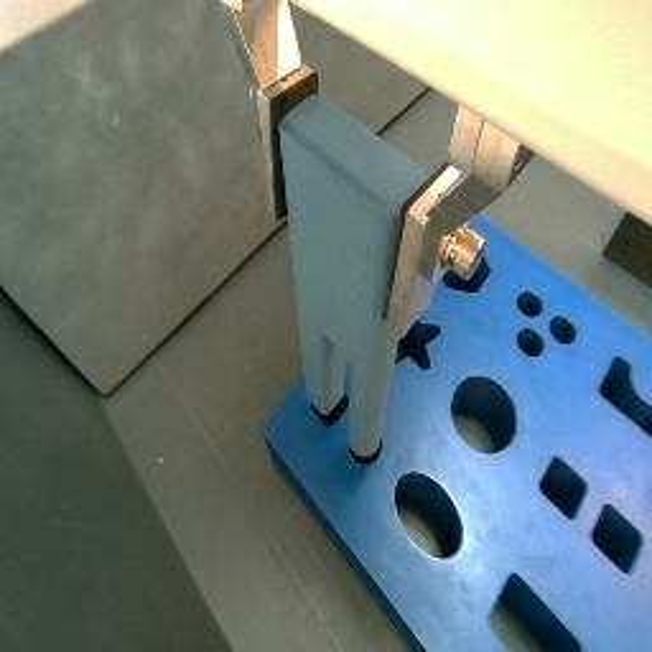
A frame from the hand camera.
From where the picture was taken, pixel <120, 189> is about 33.9 centimeters away.
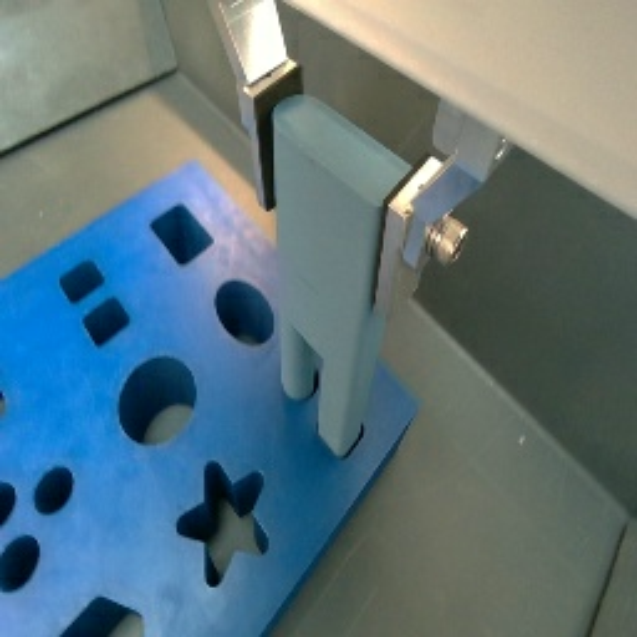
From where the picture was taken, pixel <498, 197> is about 25.9 centimeters away.
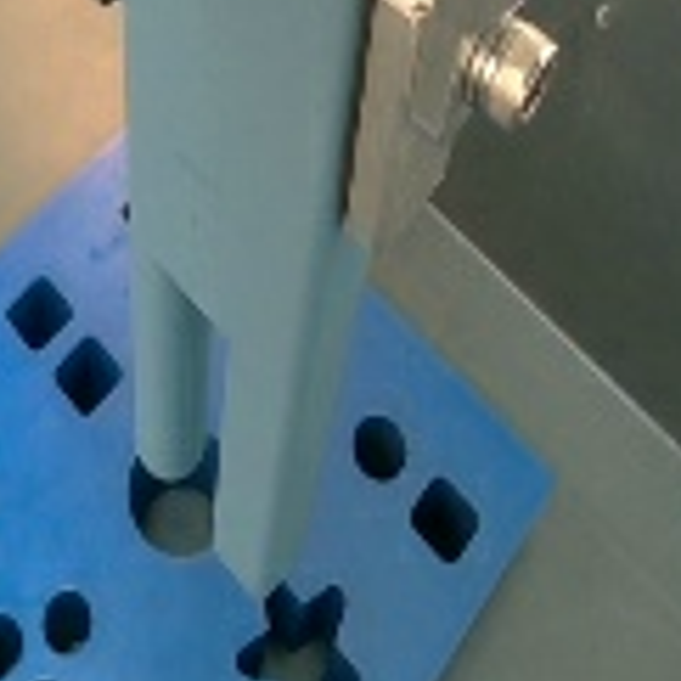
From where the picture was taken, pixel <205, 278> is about 16.5 centimeters away.
